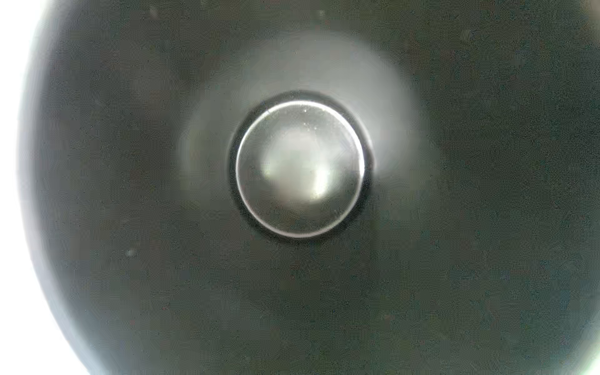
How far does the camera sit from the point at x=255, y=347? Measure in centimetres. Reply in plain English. Roughly 8.4 centimeters.
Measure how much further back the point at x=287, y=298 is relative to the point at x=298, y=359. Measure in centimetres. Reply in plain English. That's about 4.9 centimeters.
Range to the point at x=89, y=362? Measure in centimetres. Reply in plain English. Close to 6.1 centimeters.
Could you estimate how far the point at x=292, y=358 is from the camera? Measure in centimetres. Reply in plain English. About 6.1 centimeters.
